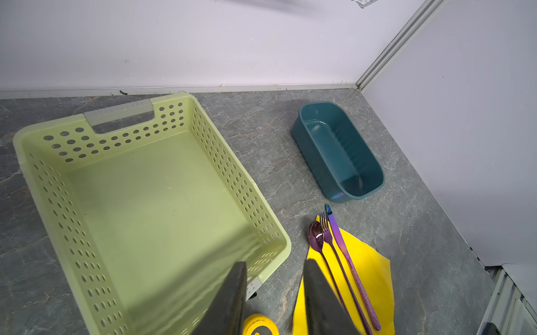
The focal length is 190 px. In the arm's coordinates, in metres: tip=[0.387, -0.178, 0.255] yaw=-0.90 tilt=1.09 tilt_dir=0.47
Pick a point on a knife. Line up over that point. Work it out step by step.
Knife: pixel (338, 237)
Spot straight below the gripper: (213, 291)
Error right in the picture: about 0.242 m
Error up in the picture: about 0.090 m
Picture right, in the arm's axes = (cos(yaw), sin(yaw)) = (cos(-0.90), sin(-0.90)) = (0.622, -0.783)
Picture up, in the arm's axes = (-sin(yaw), cos(yaw)) = (0.783, 0.622)
Move = error right * picture right + error up * picture up = 0.242 * (0.622, -0.783) + 0.090 * (0.783, 0.622) = (0.221, -0.134) m
New position = tip + move = (0.387, -0.178) + (0.221, -0.134) = (0.608, -0.312) m
Distance to move = sqrt(0.221^2 + (-0.134)^2) = 0.258 m
Lined up to begin with (within 0.02 m)? 0.258 >= 0.02, so no
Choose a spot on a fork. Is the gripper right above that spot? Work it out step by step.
Fork: pixel (323, 215)
Spot straight below the gripper: (213, 291)
Error right in the picture: about 0.214 m
Error up in the picture: about 0.134 m
Picture right, in the arm's axes = (cos(yaw), sin(yaw)) = (cos(-0.90), sin(-0.90)) = (0.622, -0.783)
Picture up, in the arm's axes = (-sin(yaw), cos(yaw)) = (0.783, 0.622)
Move = error right * picture right + error up * picture up = 0.214 * (0.622, -0.783) + 0.134 * (0.783, 0.622) = (0.238, -0.084) m
New position = tip + move = (0.387, -0.178) + (0.238, -0.084) = (0.625, -0.262) m
Distance to move = sqrt(0.238^2 + (-0.084)^2) = 0.252 m
Lined up (within 0.02 m)? 0.252 >= 0.02, so no
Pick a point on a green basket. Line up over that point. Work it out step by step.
Green basket: pixel (153, 208)
Spot straight below the gripper: (213, 291)
Error right in the picture: about -0.109 m
Error up in the picture: about 0.103 m
Picture right, in the arm's axes = (cos(yaw), sin(yaw)) = (cos(-0.90), sin(-0.90)) = (0.622, -0.783)
Picture up, in the arm's axes = (-sin(yaw), cos(yaw)) = (0.783, 0.622)
Move = error right * picture right + error up * picture up = -0.109 * (0.622, -0.783) + 0.103 * (0.783, 0.622) = (0.013, 0.149) m
New position = tip + move = (0.387, -0.178) + (0.013, 0.149) = (0.400, -0.029) m
Distance to move = sqrt(0.013^2 + 0.149^2) = 0.150 m
Lined up to begin with (within 0.02 m)? 0.150 >= 0.02, so no
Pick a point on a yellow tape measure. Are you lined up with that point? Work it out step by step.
Yellow tape measure: pixel (260, 325)
Spot straight below the gripper: (213, 291)
Error right in the picture: about 0.066 m
Error up in the picture: about -0.037 m
Picture right, in the arm's axes = (cos(yaw), sin(yaw)) = (cos(-0.90), sin(-0.90)) = (0.622, -0.783)
Picture up, in the arm's axes = (-sin(yaw), cos(yaw)) = (0.783, 0.622)
Move = error right * picture right + error up * picture up = 0.066 * (0.622, -0.783) + (-0.037) * (0.783, 0.622) = (0.012, -0.075) m
New position = tip + move = (0.387, -0.178) + (0.012, -0.075) = (0.399, -0.253) m
Distance to move = sqrt(0.012^2 + (-0.075)^2) = 0.076 m
Lined up (within 0.02 m)? 0.076 >= 0.02, so no
